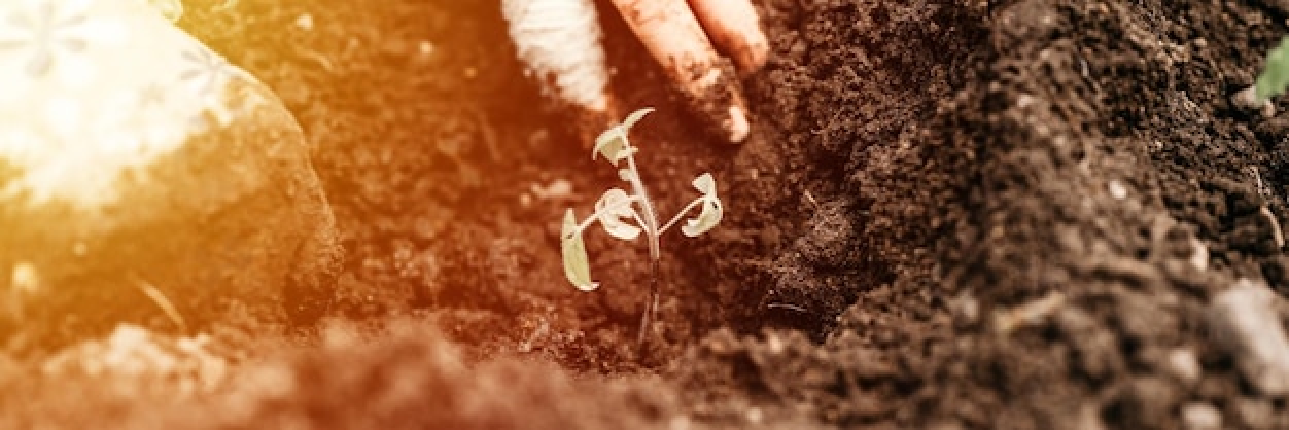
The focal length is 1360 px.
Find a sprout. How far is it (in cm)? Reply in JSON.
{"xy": [633, 215], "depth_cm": 41.8}
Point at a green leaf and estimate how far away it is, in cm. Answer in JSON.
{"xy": [575, 256], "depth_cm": 40.7}
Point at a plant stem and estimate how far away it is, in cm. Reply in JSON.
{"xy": [651, 243], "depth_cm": 42.0}
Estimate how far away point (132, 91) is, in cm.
38.2
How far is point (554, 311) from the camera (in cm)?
45.0
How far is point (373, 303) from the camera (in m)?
0.445
